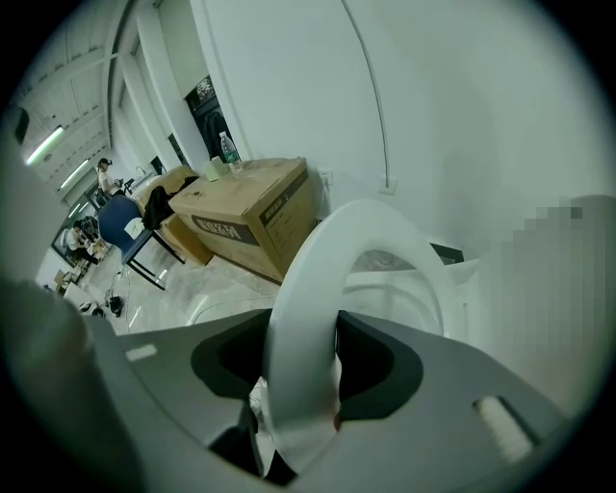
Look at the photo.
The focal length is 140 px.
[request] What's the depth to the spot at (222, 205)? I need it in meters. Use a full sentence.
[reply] The camera is separated from the spot at (222, 205) by 0.471 meters.
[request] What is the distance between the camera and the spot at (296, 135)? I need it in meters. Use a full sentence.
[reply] The z-distance from the camera to the spot at (296, 135) is 0.659 meters.
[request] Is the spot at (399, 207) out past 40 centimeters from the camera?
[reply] Yes
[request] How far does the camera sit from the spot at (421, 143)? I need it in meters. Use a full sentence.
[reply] The spot at (421, 143) is at a depth of 0.439 meters.
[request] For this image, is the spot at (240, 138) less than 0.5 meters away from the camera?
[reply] No
